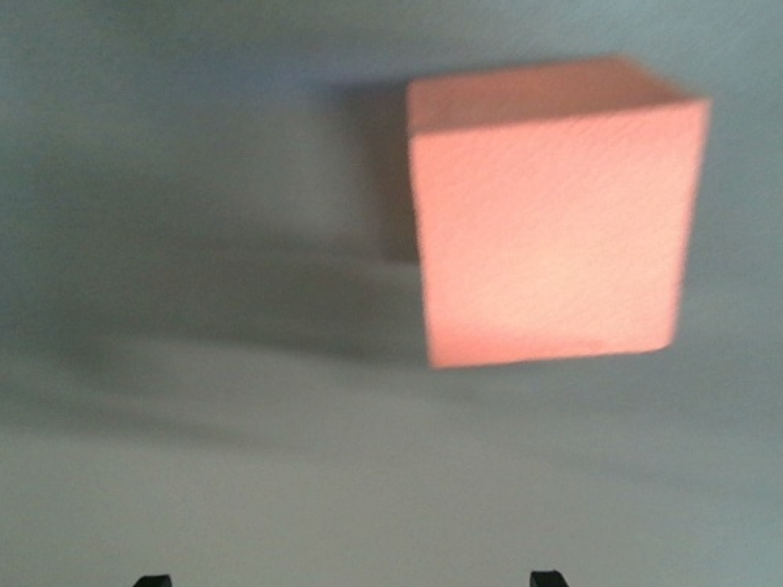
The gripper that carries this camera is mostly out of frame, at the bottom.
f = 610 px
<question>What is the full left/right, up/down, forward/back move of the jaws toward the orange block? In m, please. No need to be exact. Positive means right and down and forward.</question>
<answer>[0.04, -0.10, -0.03]</answer>
